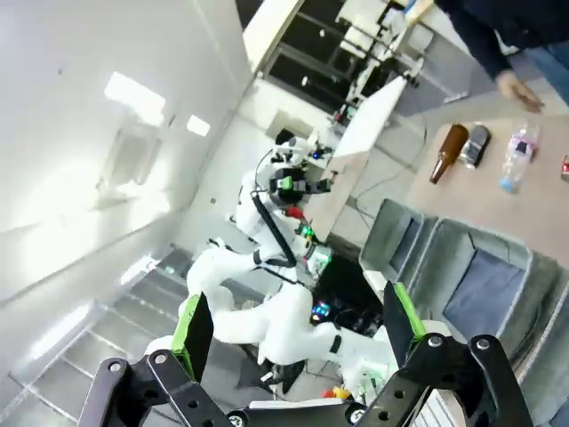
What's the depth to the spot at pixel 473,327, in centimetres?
The spot at pixel 473,327 appears at a camera distance of 56.5 centimetres.
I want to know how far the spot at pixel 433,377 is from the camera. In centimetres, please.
Seen from the camera, the spot at pixel 433,377 lies at a depth of 8.6 centimetres.
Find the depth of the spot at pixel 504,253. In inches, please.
The depth of the spot at pixel 504,253 is 21.0 inches.
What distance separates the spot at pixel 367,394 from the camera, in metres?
The spot at pixel 367,394 is at a depth of 0.855 metres.
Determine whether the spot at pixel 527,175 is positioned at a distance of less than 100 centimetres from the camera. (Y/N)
Y
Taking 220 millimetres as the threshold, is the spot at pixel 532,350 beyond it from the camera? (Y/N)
Y
